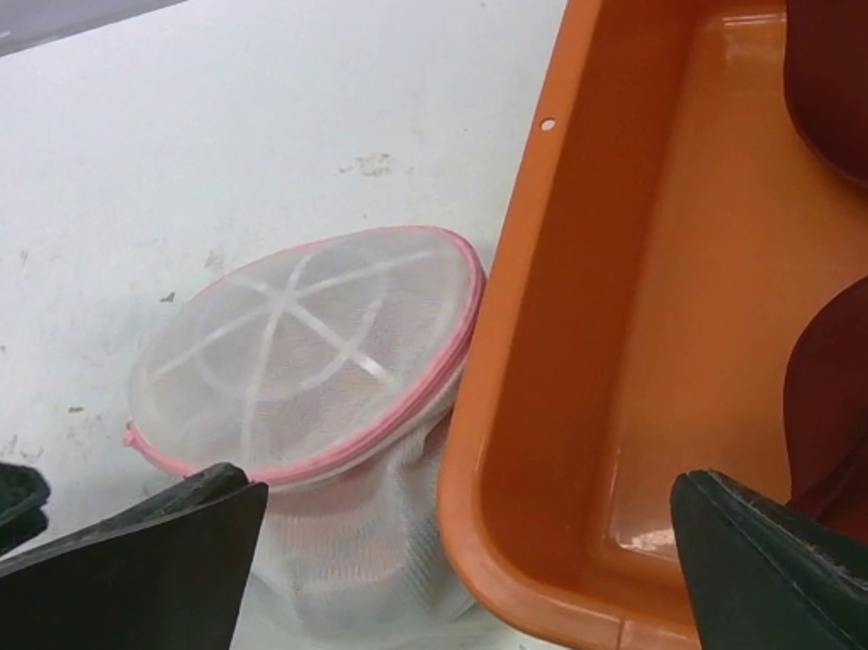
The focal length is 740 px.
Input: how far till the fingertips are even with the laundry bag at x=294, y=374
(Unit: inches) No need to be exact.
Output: 4 inches from the fingertips.
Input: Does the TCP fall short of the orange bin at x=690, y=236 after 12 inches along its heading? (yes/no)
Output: No.
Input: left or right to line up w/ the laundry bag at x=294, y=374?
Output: Looks like left.
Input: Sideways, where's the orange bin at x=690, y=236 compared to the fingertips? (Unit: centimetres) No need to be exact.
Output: Should be 11 centimetres to the right.
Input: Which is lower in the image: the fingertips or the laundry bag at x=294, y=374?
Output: The fingertips are lower in the image.
